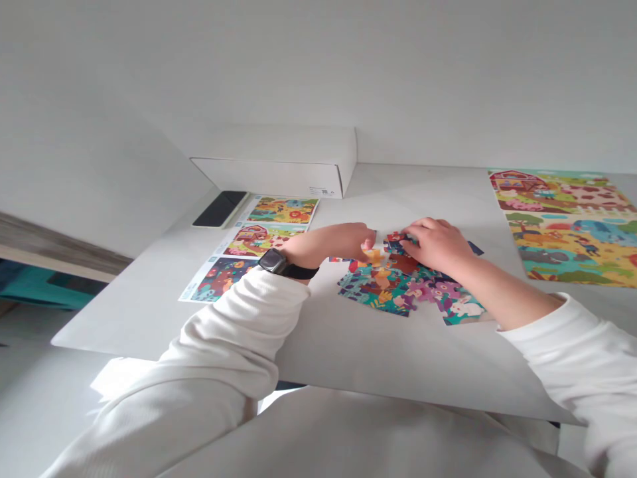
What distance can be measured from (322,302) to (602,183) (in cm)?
84.0

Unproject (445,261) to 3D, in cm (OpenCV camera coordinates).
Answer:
(19.3, 4.5, 28.6)

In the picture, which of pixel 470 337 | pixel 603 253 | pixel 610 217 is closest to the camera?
pixel 470 337

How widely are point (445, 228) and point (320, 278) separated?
0.841 ft

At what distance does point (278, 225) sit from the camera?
20.92 inches

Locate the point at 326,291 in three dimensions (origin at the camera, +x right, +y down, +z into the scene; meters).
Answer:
(0.016, 0.126, 0.383)

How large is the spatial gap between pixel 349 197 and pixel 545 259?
1.547 ft

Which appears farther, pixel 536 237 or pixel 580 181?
pixel 580 181

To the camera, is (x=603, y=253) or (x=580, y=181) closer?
(x=603, y=253)

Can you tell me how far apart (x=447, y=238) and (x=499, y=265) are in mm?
173

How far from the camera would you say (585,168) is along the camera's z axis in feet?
1.990

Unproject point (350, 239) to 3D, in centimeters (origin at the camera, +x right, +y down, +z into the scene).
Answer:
(5.1, 0.1, 32.5)

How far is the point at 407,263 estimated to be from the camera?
378 millimetres

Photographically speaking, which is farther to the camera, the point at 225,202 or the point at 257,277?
the point at 225,202

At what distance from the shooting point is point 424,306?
32.3 centimetres

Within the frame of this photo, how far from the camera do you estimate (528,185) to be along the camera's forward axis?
469mm

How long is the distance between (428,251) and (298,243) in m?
0.203

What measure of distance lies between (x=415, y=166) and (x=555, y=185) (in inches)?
15.56

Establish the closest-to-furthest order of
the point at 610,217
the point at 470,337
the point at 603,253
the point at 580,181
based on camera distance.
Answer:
the point at 470,337 < the point at 603,253 < the point at 610,217 < the point at 580,181

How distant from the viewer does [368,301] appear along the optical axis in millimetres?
350

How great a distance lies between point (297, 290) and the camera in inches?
11.51

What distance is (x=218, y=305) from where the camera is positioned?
0.951 ft

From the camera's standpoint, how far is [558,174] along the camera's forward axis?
1.569ft
